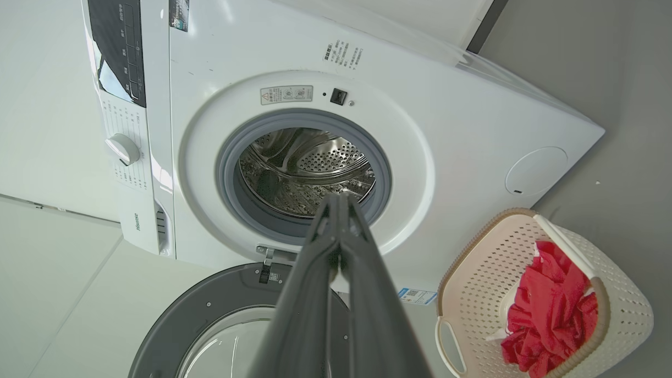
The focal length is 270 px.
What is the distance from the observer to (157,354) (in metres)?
0.51

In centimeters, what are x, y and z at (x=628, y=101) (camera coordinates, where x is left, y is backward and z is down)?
(-51.2, -45.3, -15.3)

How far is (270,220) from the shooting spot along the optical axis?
25.19 inches

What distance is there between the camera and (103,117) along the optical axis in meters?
0.44

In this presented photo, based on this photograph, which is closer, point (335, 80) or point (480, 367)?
point (335, 80)

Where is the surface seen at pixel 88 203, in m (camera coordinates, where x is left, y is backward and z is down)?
(1.193, -1.269, 0.067)

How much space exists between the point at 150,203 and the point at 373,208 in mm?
457

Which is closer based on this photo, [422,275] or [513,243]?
[513,243]

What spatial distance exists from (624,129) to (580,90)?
13.6 cm

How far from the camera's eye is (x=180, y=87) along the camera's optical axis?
39.3cm

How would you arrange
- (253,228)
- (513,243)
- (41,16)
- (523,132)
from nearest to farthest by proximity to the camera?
(523,132) < (513,243) < (253,228) < (41,16)

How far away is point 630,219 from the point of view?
0.42 metres

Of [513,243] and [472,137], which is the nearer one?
[472,137]

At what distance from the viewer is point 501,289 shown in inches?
22.94

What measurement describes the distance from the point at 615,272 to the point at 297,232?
563 mm

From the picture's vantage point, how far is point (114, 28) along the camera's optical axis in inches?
13.70

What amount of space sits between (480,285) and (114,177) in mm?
784

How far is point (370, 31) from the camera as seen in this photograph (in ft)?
1.23

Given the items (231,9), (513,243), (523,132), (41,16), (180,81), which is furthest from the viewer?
(41,16)

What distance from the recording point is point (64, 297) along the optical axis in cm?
99.2

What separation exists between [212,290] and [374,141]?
1.492 feet

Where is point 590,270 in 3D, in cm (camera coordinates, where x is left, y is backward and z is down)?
(-30.8, -32.1, 9.8)

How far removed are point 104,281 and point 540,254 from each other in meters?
1.46
